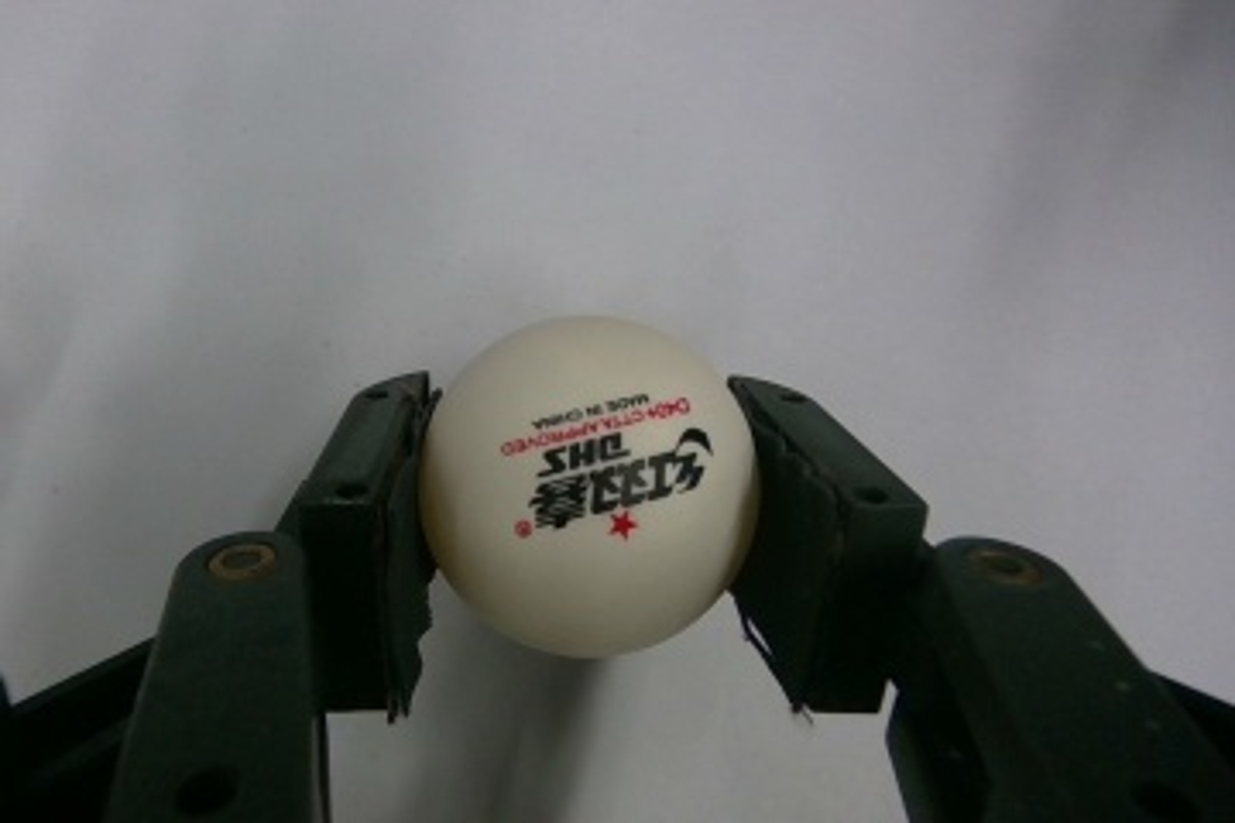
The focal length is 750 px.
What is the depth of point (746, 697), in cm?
12.4
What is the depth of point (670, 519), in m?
0.06
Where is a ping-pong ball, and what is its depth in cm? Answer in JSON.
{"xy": [591, 492], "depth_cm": 6.2}
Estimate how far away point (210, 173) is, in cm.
12.9
